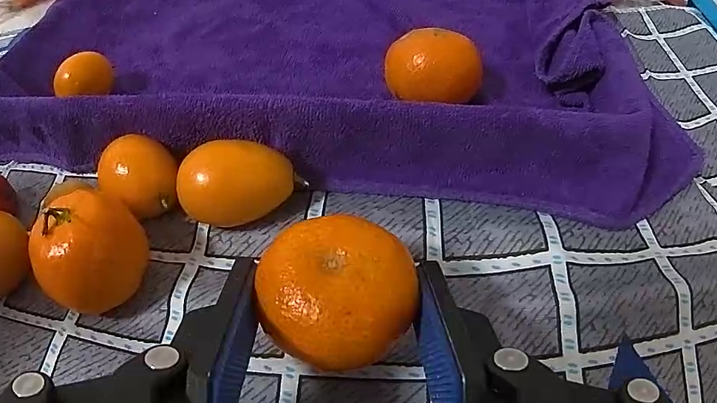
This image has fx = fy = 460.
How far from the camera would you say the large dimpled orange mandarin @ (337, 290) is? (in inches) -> 3.9 inches
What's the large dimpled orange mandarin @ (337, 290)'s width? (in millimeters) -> 39 millimeters
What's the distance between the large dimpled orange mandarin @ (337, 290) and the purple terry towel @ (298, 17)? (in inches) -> 8.1 inches
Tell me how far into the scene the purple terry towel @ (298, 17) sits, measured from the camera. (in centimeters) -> 26.8 centimeters
